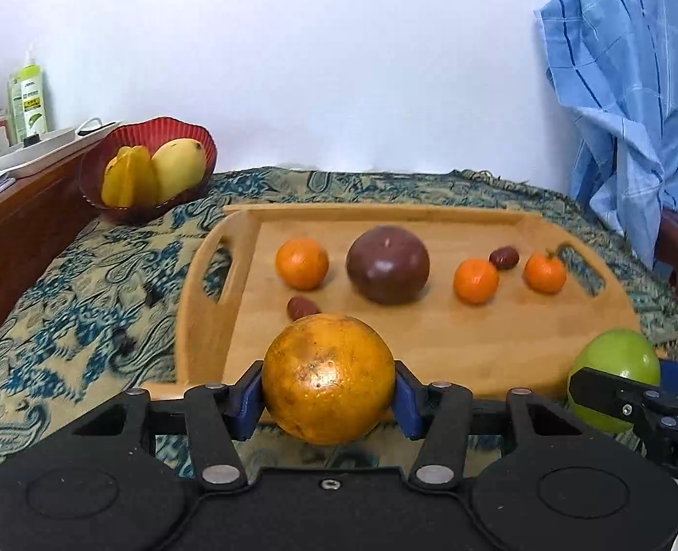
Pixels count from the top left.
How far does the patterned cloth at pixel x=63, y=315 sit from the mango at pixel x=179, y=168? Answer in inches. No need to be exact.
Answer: Roughly 10 inches.
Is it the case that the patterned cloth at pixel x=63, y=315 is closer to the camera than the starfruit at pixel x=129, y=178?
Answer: Yep.
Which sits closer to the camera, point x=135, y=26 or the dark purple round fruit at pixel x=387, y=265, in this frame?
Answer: The dark purple round fruit at pixel x=387, y=265.
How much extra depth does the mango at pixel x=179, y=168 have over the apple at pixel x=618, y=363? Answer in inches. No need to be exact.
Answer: Roughly 11 inches.
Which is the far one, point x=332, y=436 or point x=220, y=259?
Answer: Point x=220, y=259.
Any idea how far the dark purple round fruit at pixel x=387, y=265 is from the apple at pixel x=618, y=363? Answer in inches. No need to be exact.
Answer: Roughly 7 inches.
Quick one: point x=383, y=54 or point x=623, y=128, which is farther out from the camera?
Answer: Point x=383, y=54.
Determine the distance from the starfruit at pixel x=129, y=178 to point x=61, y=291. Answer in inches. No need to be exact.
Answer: Roughly 6 inches.
